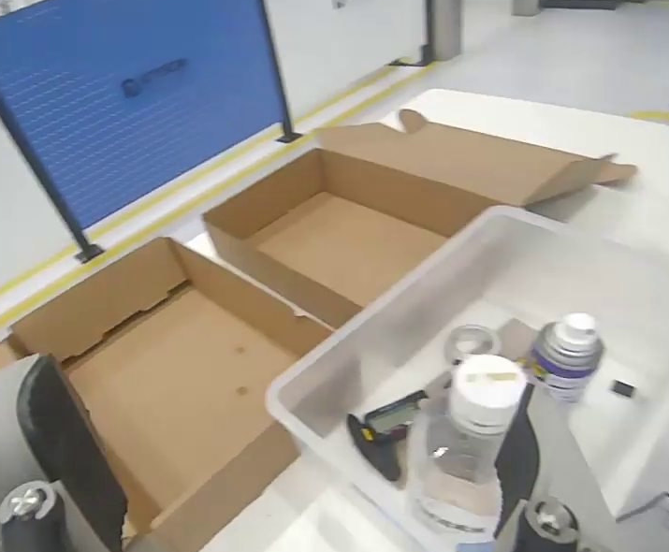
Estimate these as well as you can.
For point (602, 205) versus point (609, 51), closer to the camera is point (602, 205).
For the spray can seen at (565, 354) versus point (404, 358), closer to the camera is the spray can seen at (565, 354).
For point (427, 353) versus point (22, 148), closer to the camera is point (427, 353).
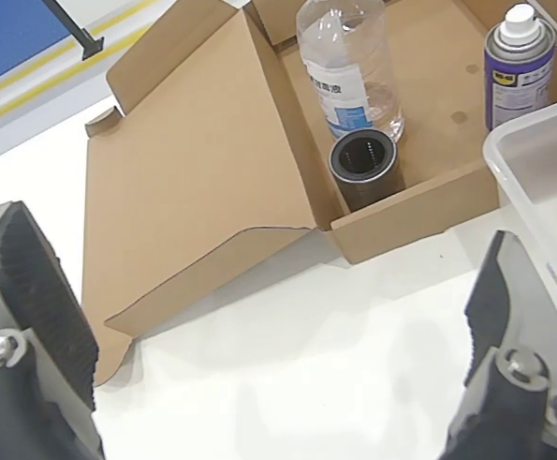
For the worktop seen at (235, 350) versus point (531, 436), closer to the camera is point (531, 436).
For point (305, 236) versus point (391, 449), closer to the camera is point (391, 449).
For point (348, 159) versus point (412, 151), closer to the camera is point (348, 159).
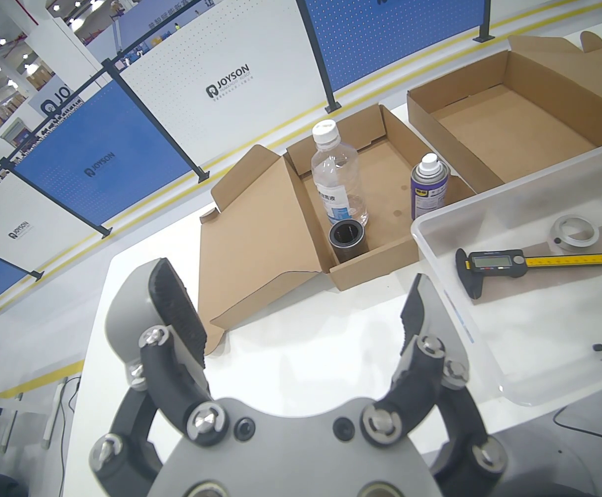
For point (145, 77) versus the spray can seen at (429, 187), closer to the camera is the spray can seen at (429, 187).
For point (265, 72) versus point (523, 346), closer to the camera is point (523, 346).
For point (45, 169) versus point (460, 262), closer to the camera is point (460, 262).
